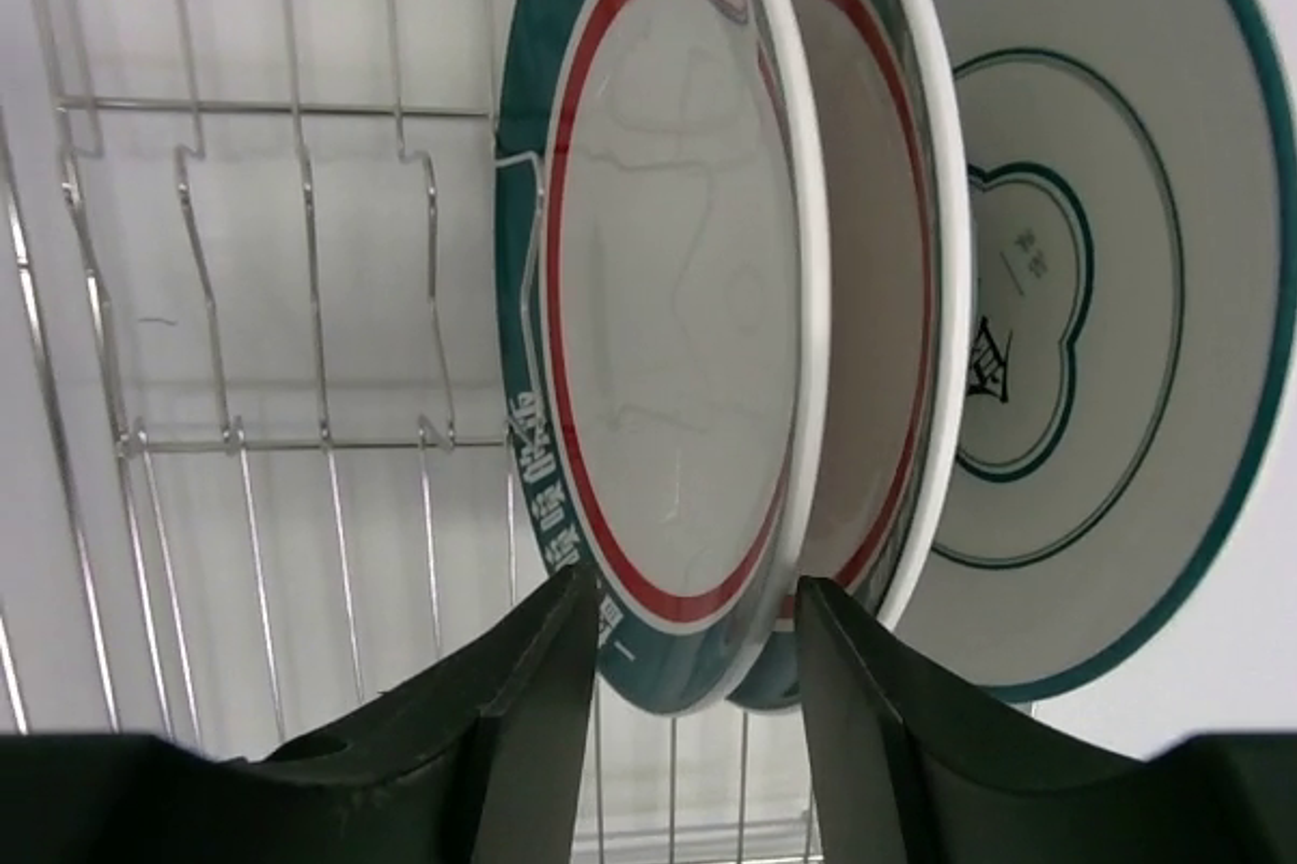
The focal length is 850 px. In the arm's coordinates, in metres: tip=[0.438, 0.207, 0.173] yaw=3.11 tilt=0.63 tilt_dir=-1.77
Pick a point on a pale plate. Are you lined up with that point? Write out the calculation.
Pale plate: at (865, 7)
Going straight down, the gripper lands at: (671, 532)
Offset right in the picture ≈ 0.029 m
Offset up in the picture ≈ 0.096 m
Picture right, in the arm's axes = (cos(yaw), sin(yaw)) = (cos(3.11), sin(3.11)) = (-1.000, 0.032)
Picture up, in the arm's axes = (-sin(yaw), cos(yaw)) = (-0.032, -1.000)
Move = offset right × picture right + offset up × picture up = 0.029 × (-1.000, 0.032) + 0.096 × (-0.032, -1.000) = (-0.032, -0.095) m
New position = tip + move = (0.438, 0.207) + (-0.032, -0.095) = (0.406, 0.112) m
Length of the move = √((-0.032)² + (-0.095)²) = 0.100 m
Lined up (within 0.02 m)? 0.100 ≥ 0.02, so no
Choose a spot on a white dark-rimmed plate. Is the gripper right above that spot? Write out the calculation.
White dark-rimmed plate: at (662, 313)
Going straight down, the gripper lands at: (671, 532)
Offset right in the picture ≈ 0.000 m
Offset up in the picture ≈ 0.045 m
Picture right, in the arm's axes = (cos(yaw), sin(yaw)) = (cos(3.11), sin(3.11)) = (-1.000, 0.032)
Picture up, in the arm's axes = (-sin(yaw), cos(yaw)) = (-0.032, -1.000)
Move = offset right × picture right + offset up × picture up = 0.000 × (-1.000, 0.032) + 0.045 × (-0.032, -1.000) = (-0.001, -0.045) m
New position = tip + move = (0.438, 0.207) + (-0.001, -0.045) = (0.437, 0.162) m
Length of the move = √((-0.001)² + (-0.045)²) = 0.045 m
Lined up (within 0.02 m)? 0.045 ≥ 0.02, so no
